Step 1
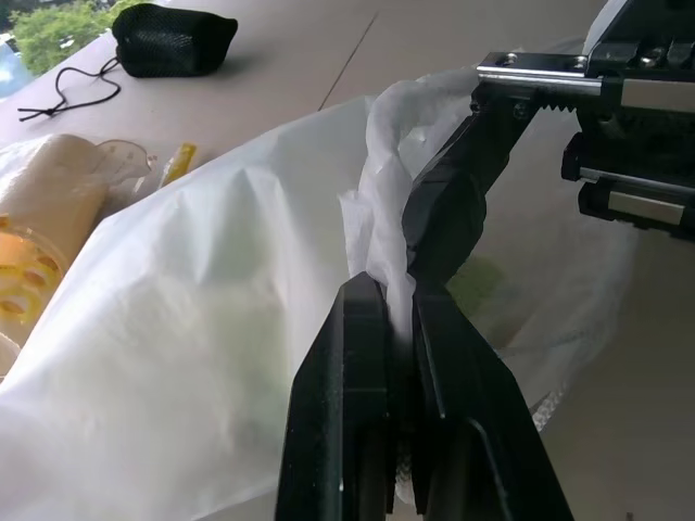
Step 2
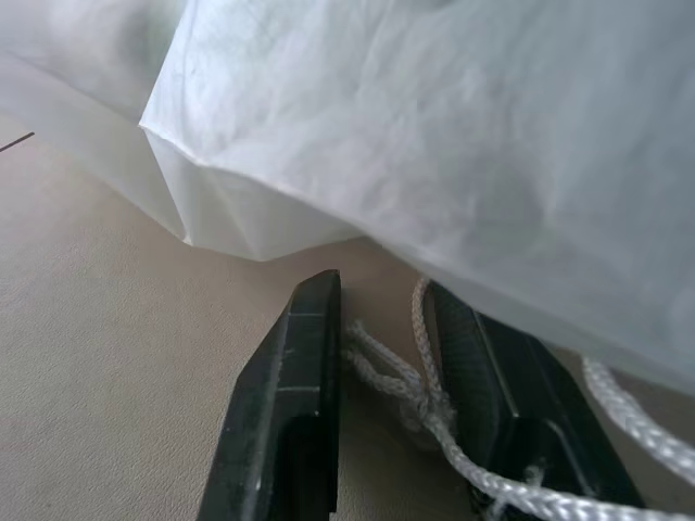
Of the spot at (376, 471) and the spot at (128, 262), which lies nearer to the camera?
Between the spot at (376, 471) and the spot at (128, 262), the lens is nearest to the spot at (376, 471).
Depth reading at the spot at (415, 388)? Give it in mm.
The spot at (415, 388) has a depth from the camera of 82 millimetres.
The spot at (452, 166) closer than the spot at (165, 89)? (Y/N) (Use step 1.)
Y.
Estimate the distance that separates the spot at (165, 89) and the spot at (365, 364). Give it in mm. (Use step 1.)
In the real scene, the spot at (165, 89) and the spot at (365, 364) are separated by 462 millimetres, point to point.
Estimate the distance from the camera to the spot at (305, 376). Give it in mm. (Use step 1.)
From the lens, the spot at (305, 376) is about 65 millimetres away.
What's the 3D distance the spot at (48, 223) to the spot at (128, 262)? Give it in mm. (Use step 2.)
From the spot at (48, 223) to the spot at (128, 262) it is 35 millimetres.
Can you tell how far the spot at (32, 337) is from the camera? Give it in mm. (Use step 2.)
The spot at (32, 337) has a depth from the camera of 102 millimetres.
